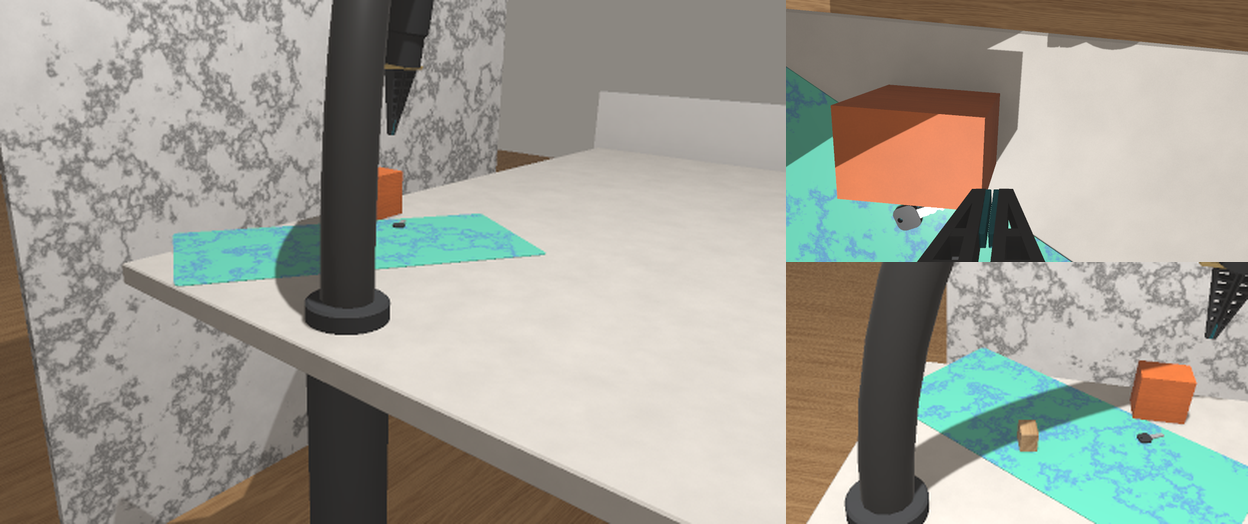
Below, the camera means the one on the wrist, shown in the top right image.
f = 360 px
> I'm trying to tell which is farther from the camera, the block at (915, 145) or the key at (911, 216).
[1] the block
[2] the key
2
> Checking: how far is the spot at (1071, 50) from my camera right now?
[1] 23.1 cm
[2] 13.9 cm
1
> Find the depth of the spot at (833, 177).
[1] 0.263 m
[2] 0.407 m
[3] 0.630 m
1
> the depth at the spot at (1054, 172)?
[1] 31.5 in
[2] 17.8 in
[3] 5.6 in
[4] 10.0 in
4
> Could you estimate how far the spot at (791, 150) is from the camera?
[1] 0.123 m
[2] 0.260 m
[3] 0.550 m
2
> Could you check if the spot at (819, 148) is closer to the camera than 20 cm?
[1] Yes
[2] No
2
